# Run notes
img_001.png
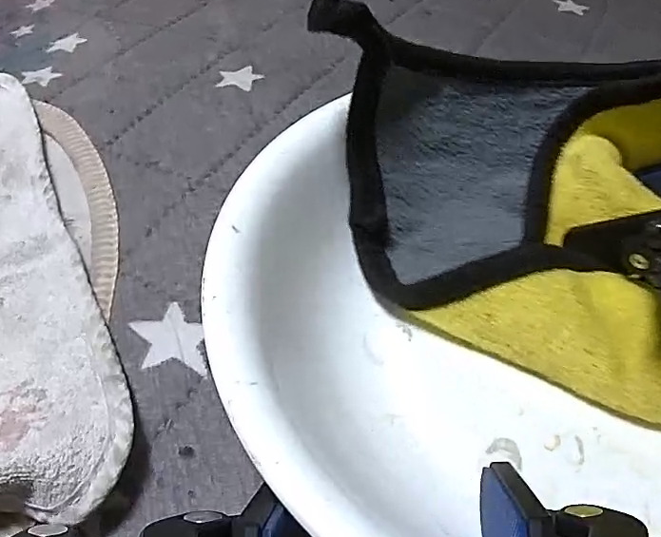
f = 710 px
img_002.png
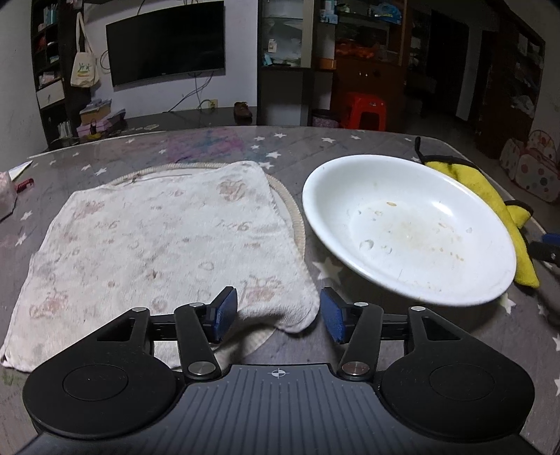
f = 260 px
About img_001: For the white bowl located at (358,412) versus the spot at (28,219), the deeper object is the spot at (28,219).
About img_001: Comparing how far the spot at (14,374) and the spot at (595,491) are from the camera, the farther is the spot at (14,374).
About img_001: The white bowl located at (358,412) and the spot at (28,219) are 6 in apart.
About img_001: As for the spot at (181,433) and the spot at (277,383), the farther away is the spot at (181,433).
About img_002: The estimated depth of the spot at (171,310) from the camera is 7 in.
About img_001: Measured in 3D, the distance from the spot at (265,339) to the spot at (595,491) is 4 in.
